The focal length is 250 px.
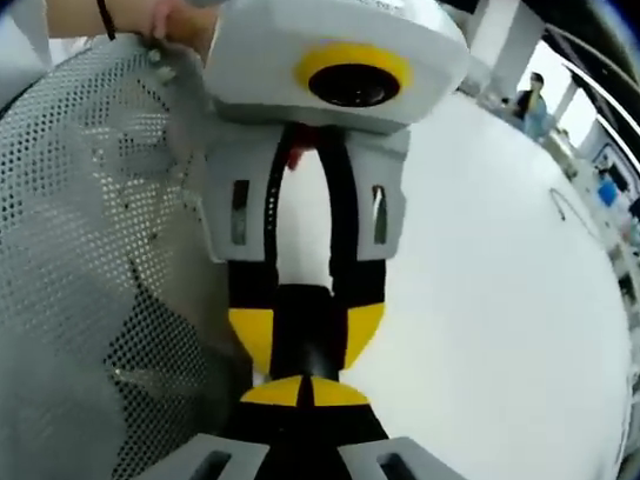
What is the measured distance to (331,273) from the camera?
0.415 feet

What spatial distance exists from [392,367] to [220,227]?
13.8cm

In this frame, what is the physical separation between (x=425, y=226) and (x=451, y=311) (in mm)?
84

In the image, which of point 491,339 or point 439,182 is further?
point 439,182

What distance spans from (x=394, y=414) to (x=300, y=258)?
0.130 metres

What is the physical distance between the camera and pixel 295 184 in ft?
0.723

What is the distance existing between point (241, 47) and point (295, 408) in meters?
0.109

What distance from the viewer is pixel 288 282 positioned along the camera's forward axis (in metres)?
0.166

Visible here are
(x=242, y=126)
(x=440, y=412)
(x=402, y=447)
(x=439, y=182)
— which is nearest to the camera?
(x=402, y=447)

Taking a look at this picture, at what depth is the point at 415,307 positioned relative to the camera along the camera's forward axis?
0.176 metres

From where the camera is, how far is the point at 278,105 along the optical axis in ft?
0.249

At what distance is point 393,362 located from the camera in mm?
149

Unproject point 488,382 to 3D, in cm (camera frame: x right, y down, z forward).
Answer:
(14.6, 11.6, 14.8)

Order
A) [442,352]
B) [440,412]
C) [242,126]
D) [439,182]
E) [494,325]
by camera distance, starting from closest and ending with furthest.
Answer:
[242,126]
[440,412]
[442,352]
[494,325]
[439,182]

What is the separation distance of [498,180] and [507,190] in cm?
2.3

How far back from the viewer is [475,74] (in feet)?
6.314

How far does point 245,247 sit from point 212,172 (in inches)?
1.37

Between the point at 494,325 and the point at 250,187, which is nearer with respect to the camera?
the point at 250,187

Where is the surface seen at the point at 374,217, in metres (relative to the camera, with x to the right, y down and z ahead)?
(0.025, -0.011, 0.113)

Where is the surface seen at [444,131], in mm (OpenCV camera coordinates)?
(224, -196, 376)

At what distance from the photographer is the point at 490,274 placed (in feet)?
0.693

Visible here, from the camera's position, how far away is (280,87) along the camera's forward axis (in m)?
0.065

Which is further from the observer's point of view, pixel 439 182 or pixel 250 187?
pixel 439 182
